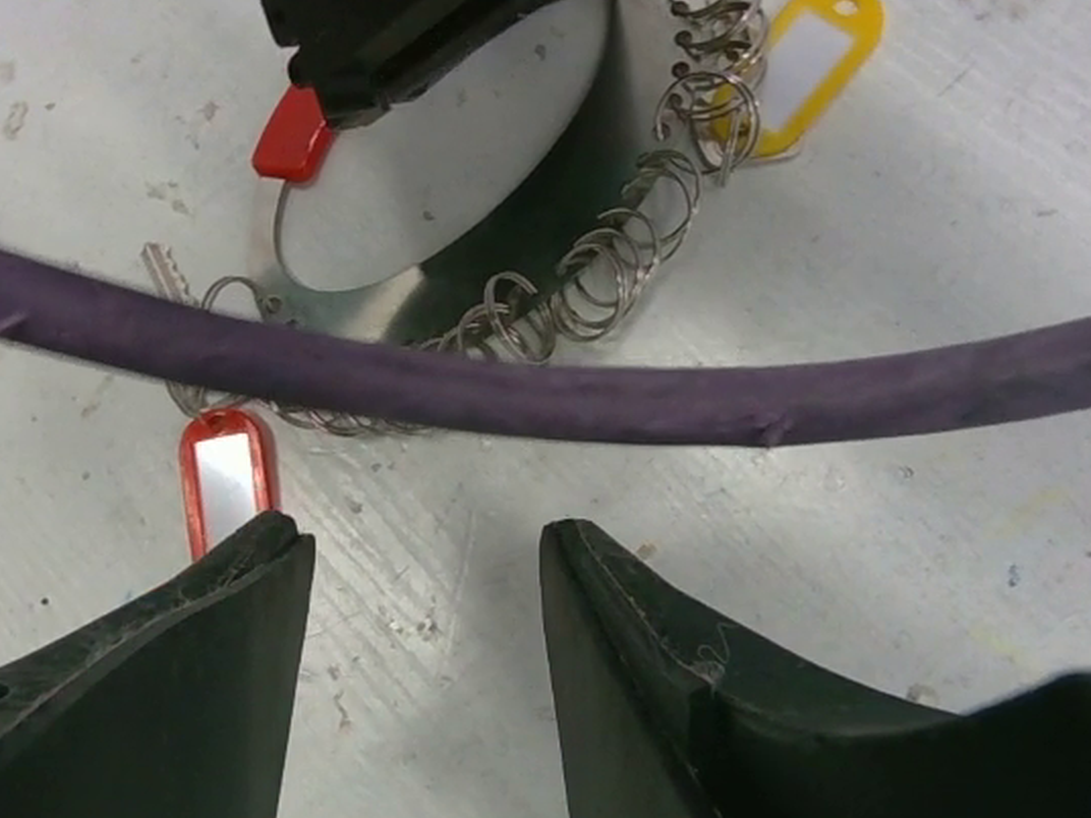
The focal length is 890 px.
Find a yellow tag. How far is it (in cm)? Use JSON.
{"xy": [825, 33], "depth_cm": 20.5}
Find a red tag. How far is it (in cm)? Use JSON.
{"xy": [226, 456], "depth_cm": 22.3}
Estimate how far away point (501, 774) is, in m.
0.196
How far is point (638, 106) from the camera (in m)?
0.212
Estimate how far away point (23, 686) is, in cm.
7.5
